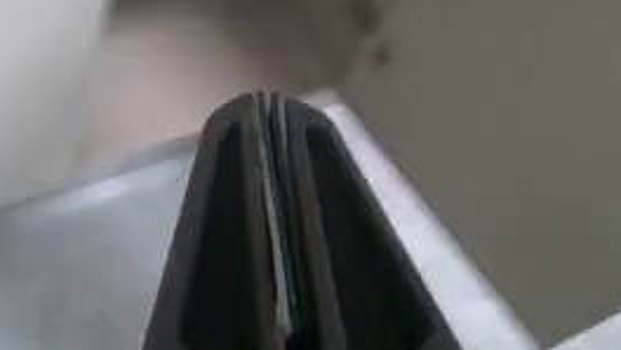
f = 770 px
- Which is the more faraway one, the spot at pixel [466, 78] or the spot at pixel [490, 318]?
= spot at pixel [490, 318]
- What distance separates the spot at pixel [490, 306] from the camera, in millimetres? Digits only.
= 1055
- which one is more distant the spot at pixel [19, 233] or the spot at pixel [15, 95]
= spot at pixel [19, 233]
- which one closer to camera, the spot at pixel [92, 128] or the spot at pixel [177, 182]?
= spot at pixel [92, 128]
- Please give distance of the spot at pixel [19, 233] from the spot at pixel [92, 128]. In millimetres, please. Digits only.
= 162
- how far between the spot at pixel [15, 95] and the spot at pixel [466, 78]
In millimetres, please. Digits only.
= 481
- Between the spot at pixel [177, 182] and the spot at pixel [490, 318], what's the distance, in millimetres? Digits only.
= 447
